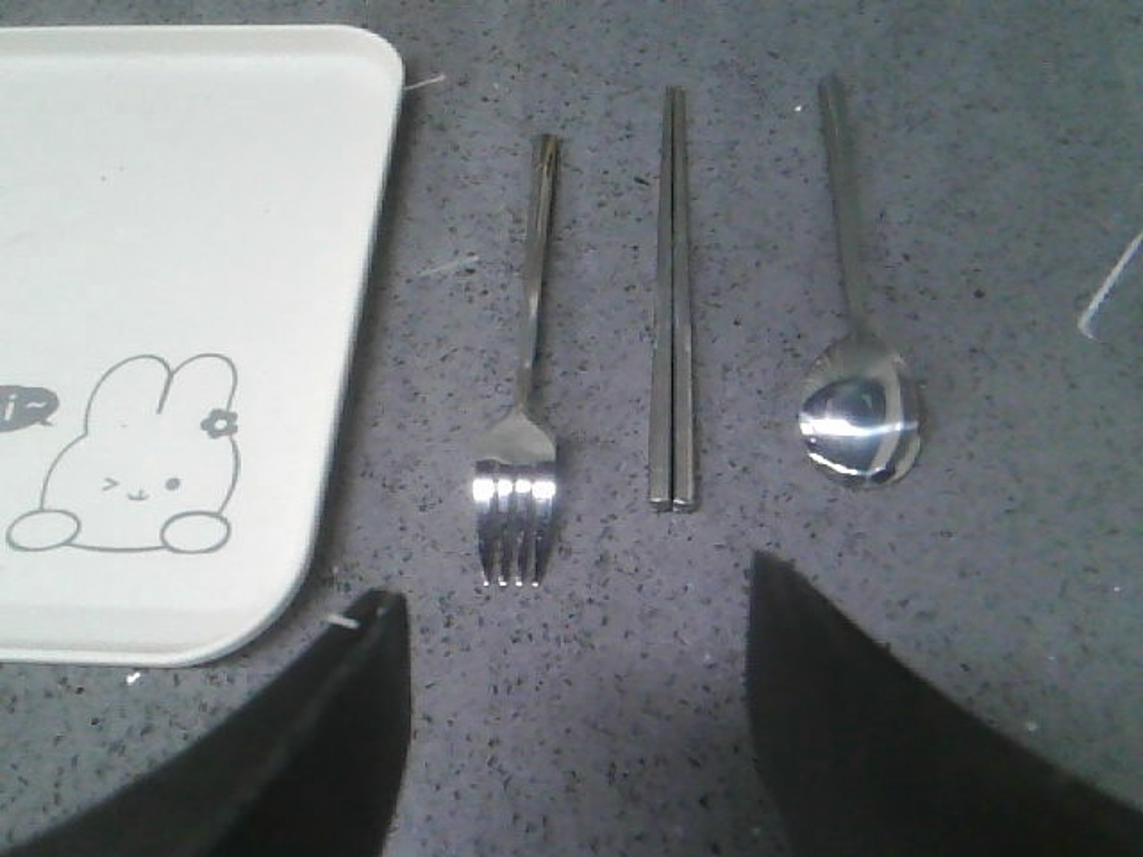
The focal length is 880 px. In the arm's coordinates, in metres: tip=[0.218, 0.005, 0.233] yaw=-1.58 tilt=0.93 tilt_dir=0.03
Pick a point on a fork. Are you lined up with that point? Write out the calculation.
Fork: pixel (513, 481)
Going straight down, the gripper lands at: (621, 806)
Gap right in the picture ≈ -0.029 m
Gap up in the picture ≈ 0.091 m
Picture right, in the arm's axes = (cos(yaw), sin(yaw)) = (cos(-1.58), sin(-1.58)) = (-0.009, -1.000)
Picture up, in the arm's axes = (-sin(yaw), cos(yaw)) = (1.000, -0.009)
Move = gap right × picture right + gap up × picture up = -0.029 × (-0.009, -1.000) + 0.091 × (1.000, -0.009) = (0.091, 0.028) m
New position = tip + move = (0.218, 0.005) + (0.091, 0.028) = (0.309, 0.033) m
Length of the move = √(0.091² + 0.028²) = 0.095 m
Lined up (within 0.02 m)? 0.095 ≥ 0.02, so no
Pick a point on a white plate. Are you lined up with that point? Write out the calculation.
White plate: pixel (191, 170)
Going straight down, the gripper lands at: (621, 806)
Gap right in the picture ≈ -0.155 m
Gap up in the picture ≈ 0.230 m
Picture right, in the arm's axes = (cos(yaw), sin(yaw)) = (cos(-1.58), sin(-1.58)) = (-0.009, -1.000)
Picture up, in the arm's axes = (-sin(yaw), cos(yaw)) = (1.000, -0.009)
Move = gap right × picture right + gap up × picture up = -0.155 × (-0.009, -1.000) + 0.230 × (1.000, -0.009) = (0.231, 0.153) m
New position = tip + move = (0.218, 0.005) + (0.231, 0.153) = (0.449, 0.158) m
Length of the move = √(0.231² + 0.153²) = 0.277 m
Lined up (within 0.02 m)? 0.277 ≥ 0.02, so no
